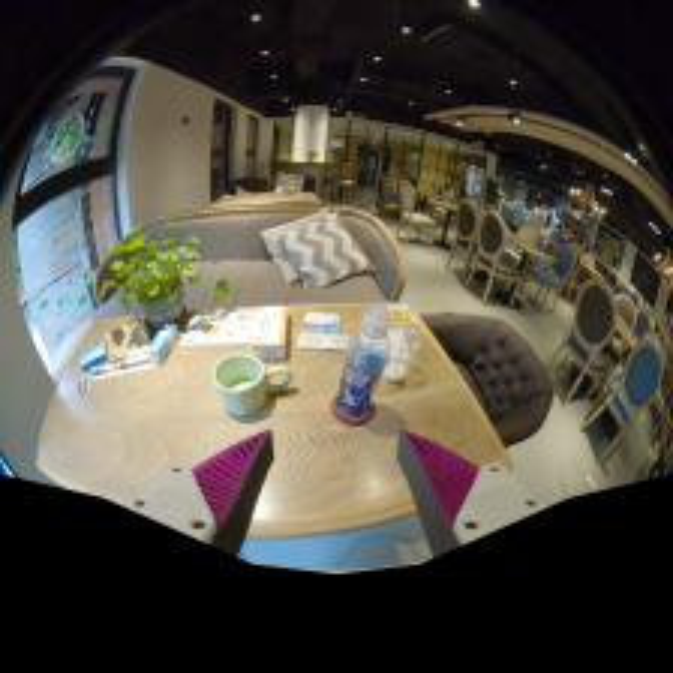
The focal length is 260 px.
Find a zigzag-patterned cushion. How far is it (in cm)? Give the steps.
Position in the image: (313, 247)
Opposite edges: (276, 264), (353, 239)
Span in pixels = √((353 − 276)² + (264 − 239)²) = 81 px
True span ≈ 46.2 cm
Depth = focal length × true span ÷ span in pixels = 260 × 46.2 ÷ 81 = 148.3 cm
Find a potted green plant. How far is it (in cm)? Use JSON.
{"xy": [148, 277], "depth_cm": 52.4}
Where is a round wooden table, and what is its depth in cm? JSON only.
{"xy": [316, 452], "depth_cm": 43.3}
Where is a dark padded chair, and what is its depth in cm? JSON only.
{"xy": [497, 368], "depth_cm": 89.9}
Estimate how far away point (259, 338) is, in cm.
58.5
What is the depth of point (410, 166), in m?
5.271
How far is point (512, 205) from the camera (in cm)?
475.9
